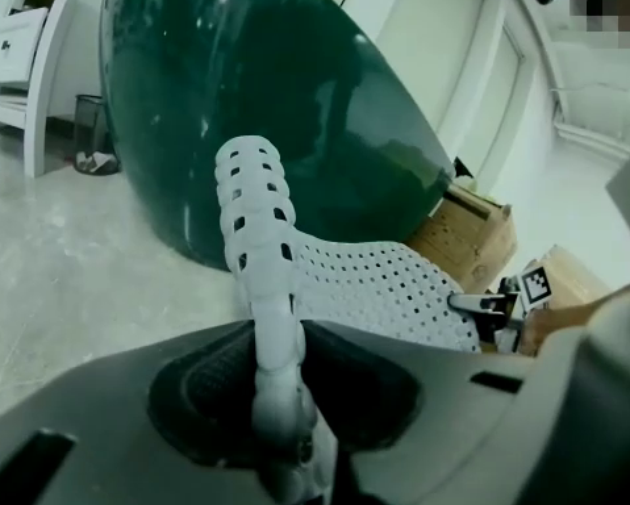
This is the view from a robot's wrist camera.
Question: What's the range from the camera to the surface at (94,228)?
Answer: 32.0 centimeters from the camera.

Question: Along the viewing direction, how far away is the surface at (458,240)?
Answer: It's roughly 110.1 centimeters from the lens.

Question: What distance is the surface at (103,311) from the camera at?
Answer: 23.2 centimeters from the camera.

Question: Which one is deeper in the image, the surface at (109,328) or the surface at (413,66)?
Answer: It would be the surface at (413,66).

